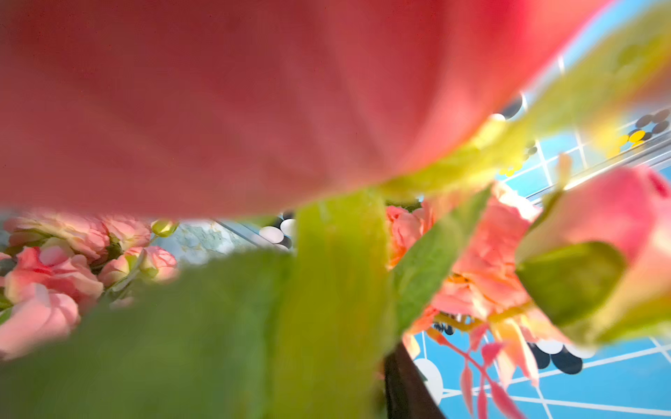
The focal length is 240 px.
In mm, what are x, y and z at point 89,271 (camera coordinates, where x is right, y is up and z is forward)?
(-277, -67, 250)

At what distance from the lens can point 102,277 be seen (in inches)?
10.70

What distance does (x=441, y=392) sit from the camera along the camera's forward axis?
1.377ft

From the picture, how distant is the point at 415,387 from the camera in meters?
0.065

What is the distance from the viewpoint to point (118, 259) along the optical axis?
0.286 metres

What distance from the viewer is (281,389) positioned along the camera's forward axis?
0.211 feet

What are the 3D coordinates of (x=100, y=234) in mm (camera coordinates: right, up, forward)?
(-299, -33, 281)

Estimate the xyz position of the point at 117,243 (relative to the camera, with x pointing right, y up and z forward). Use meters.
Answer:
(-0.293, -0.045, 0.296)

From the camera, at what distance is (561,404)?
1.068 ft

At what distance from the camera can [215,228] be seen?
0.466 m

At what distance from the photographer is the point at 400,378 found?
67 millimetres

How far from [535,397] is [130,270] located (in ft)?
1.890

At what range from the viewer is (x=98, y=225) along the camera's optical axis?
28.4 centimetres
